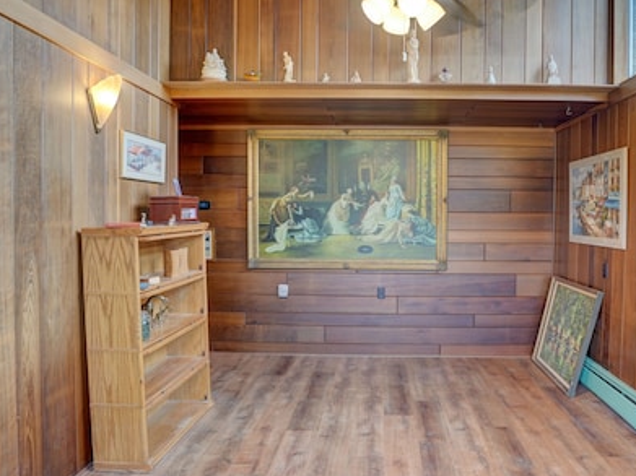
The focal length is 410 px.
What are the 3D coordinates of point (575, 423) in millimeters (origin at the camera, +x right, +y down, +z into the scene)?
(1707, 1224, 2490)

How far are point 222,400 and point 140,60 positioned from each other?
2.45 m

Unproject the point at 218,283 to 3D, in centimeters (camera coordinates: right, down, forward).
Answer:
(-91, 43, 408)

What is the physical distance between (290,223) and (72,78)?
2.05 meters

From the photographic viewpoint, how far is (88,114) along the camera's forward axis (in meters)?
2.36

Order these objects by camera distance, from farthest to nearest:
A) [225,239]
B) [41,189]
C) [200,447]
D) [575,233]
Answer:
[225,239], [575,233], [200,447], [41,189]

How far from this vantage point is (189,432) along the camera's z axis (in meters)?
2.72

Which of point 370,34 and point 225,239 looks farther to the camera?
point 225,239

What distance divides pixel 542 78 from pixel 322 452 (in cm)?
313

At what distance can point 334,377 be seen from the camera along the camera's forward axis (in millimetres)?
3422

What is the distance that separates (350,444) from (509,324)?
2048 mm

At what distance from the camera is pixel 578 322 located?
3.01 m

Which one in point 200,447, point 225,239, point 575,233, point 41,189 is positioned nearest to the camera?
point 41,189

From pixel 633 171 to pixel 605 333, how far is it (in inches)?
48.3

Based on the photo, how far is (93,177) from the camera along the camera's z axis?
241 centimetres

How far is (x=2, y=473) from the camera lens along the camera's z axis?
1.96 metres

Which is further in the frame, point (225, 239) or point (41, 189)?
point (225, 239)

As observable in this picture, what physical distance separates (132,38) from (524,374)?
3.88 m

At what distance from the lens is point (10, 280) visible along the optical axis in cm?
195

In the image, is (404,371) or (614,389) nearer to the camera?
(614,389)

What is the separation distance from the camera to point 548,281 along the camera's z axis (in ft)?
11.6

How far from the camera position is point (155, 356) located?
9.73 feet

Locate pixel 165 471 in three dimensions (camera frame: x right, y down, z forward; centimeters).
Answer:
(-79, 125, 235)
